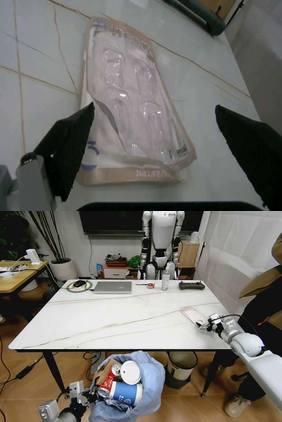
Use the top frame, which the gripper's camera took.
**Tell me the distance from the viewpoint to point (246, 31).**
Roughly 122.8 centimeters from the viewpoint.

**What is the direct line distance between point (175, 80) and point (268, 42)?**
Estimated: 117.7 centimeters.

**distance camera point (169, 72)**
Estimated at 20.7 centimeters.

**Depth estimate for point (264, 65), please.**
I'd estimate 94.8 centimeters.

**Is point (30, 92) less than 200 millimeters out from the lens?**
yes

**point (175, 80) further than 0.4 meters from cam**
no

